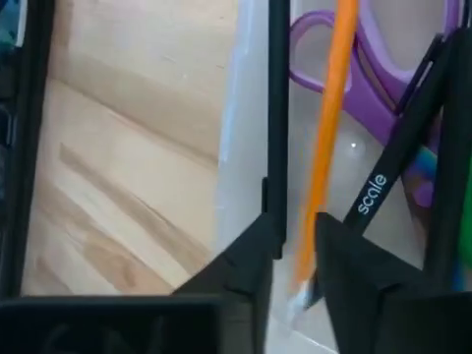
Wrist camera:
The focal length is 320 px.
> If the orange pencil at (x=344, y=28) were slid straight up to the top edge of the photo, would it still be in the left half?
no
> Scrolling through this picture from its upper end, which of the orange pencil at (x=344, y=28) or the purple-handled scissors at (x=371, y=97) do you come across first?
the orange pencil
